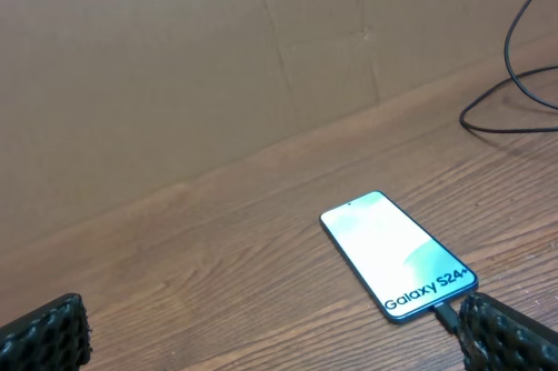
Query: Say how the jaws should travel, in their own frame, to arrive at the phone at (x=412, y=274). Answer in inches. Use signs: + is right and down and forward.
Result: [4.8, 4.7, 6.3]
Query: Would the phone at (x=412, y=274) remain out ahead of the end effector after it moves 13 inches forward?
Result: No
